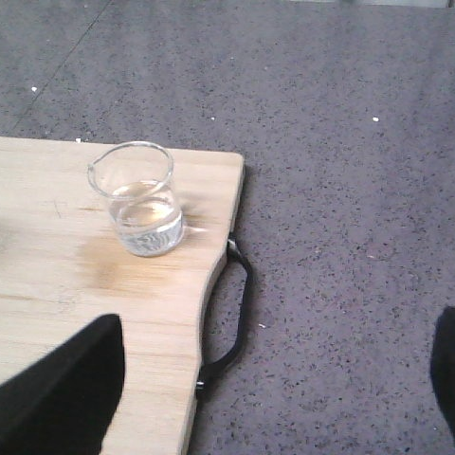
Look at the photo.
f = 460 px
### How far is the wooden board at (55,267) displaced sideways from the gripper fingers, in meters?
left by 0.145 m

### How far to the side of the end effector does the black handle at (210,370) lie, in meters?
left by 0.040 m

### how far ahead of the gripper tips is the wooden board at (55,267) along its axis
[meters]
0.173 m

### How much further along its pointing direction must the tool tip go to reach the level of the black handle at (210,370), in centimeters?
11.6 cm

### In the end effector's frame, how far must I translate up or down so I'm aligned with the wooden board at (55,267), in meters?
down by 0.065 m

